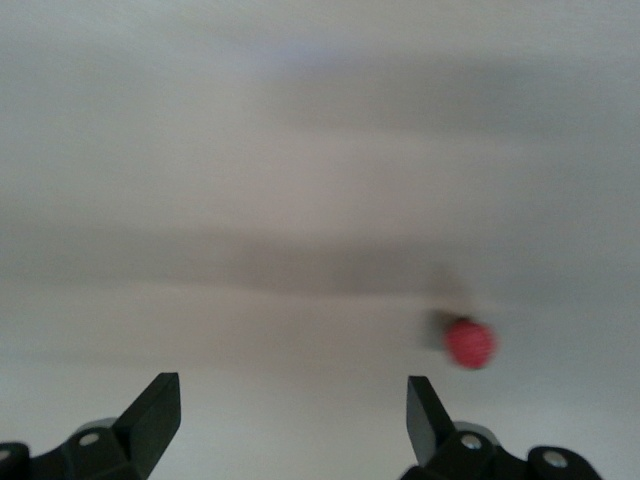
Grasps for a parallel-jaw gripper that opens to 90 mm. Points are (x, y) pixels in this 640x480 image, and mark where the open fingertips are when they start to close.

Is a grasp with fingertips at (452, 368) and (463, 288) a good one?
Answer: Yes

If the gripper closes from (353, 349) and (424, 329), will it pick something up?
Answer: No

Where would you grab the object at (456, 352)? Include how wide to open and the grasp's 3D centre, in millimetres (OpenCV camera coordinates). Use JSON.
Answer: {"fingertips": [[428, 343], [501, 316]], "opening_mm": 51, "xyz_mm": [95, 60, 259]}

